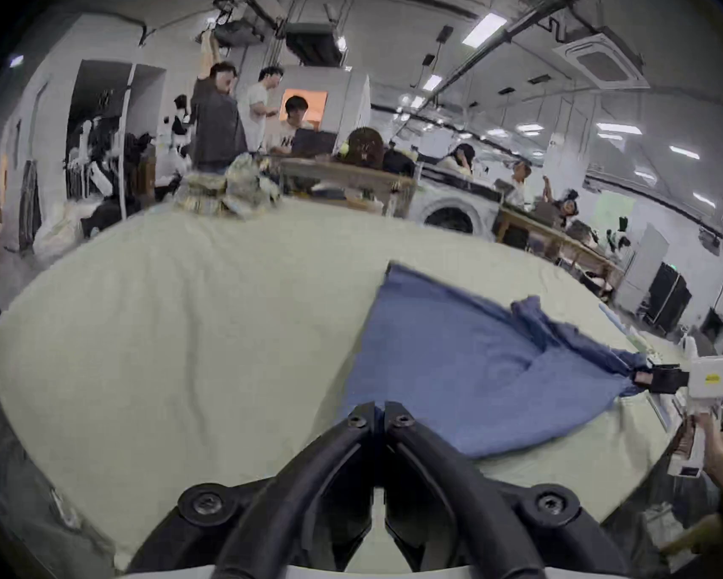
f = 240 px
estimated depth of the point at (229, 389): 17.4 cm.
the point at (350, 346) ↔ the point at (432, 457) distance: 17.9 cm.
deeper object, the point at (463, 345) vs the point at (555, 309): The point at (555, 309).
range to the point at (402, 156): 130.2 cm.
sensor-to-point at (347, 313) distance: 28.4 cm.
depth of the point at (350, 346): 24.3 cm.
the point at (432, 457) observed depth: 6.8 cm.
the point at (402, 156) distance from the point at (555, 309): 121.2 cm.
